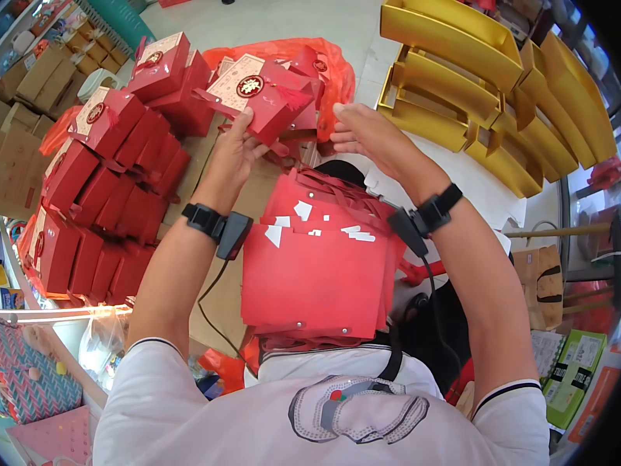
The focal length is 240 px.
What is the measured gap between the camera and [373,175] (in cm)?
37.9

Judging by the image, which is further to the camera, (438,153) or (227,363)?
(227,363)

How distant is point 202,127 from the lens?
1.941 feet

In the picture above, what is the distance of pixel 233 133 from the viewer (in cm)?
33.0

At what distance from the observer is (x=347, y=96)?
2.371 feet

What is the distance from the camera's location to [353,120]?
28.2 centimetres

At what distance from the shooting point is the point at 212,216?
1.027 feet

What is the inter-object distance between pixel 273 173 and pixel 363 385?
489mm

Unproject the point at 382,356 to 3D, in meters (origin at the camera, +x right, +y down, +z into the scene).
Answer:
(0.114, 0.186, 0.318)

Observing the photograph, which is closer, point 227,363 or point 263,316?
point 263,316

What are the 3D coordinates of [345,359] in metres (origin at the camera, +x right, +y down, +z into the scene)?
(0.057, 0.189, 0.320)

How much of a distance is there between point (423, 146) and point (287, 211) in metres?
0.275

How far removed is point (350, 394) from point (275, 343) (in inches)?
7.35

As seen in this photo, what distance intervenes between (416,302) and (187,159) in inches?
34.66

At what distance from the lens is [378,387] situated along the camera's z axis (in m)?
0.255

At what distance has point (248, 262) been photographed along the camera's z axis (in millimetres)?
394

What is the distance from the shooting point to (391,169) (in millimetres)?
280

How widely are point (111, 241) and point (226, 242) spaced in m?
0.366

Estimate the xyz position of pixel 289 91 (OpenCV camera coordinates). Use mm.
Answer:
(-29, -231, 343)

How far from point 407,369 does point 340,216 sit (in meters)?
0.269
